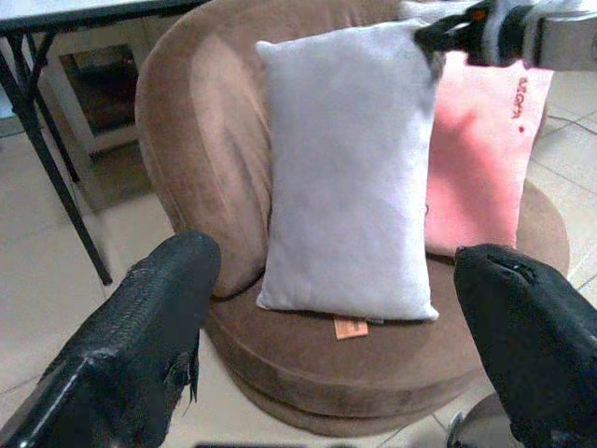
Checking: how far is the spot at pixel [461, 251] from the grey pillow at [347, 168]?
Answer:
43.0 centimeters
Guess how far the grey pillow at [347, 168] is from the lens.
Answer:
52.2 centimeters
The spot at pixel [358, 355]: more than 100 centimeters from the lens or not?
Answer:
no
